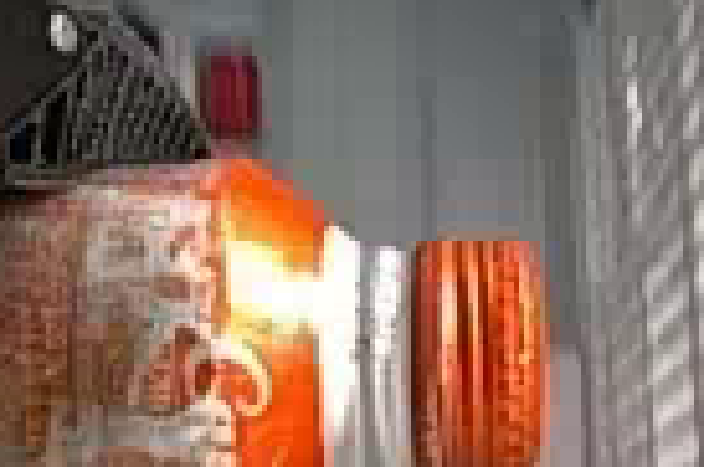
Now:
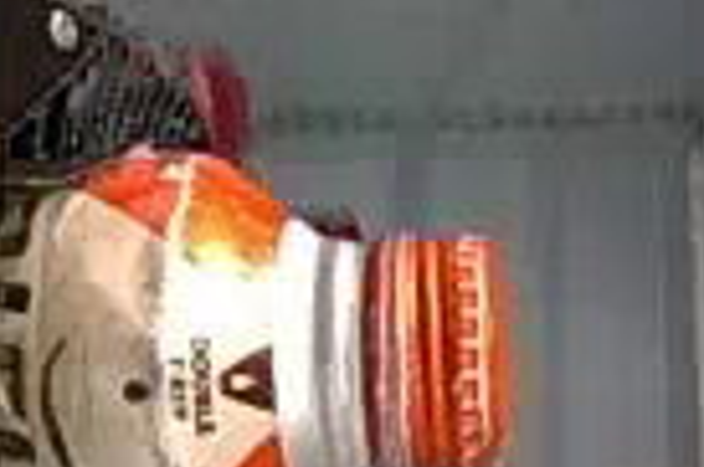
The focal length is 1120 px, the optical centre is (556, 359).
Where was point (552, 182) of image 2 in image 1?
[430, 35]
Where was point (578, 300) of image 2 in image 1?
[458, 159]
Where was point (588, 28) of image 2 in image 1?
out of view
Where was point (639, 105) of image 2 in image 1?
out of view
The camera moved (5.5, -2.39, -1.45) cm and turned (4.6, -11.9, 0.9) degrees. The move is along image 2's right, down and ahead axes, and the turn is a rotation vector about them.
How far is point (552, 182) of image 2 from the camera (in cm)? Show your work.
Same point in image 1: (430, 35)
Lens distortion: small
Corrected for the turn = (430, 35) rotated by (-4.6, 11.9, -0.9) degrees = (659, 131)
Disparity in x = 659 − 552 = 107 px
Pixels from centre = 659 − 556 = 103 px
Depth = (focal length × move right − pixels from centre × move ahead) ÷ disparity = (1120 × 5.5 − 103 × (-1.45)) ÷ 107 = (6160 − (-149.35)) ÷ 107 = 6309.35 ÷ 107 = 59.0 cm
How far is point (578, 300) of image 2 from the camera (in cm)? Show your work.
Same point in image 1: (458, 159)
Lens distortion: small
Corrected for the turn = (458, 159) rotated by (-4.6, 11.9, -0.9) degrees = (689, 250)
Disparity in x = 689 − 578 = 111 px
Pixels from centre = 689 − 556 = 133 px
Depth = (focal length × move right − pixels from centre × move ahead) ÷ disparity = (1120 × 5.5 − 133 × (-1.45)) ÷ 111 = (6160 − (-192.85)) ÷ 111 = 6352.85 ÷ 111 = 57.2 cm
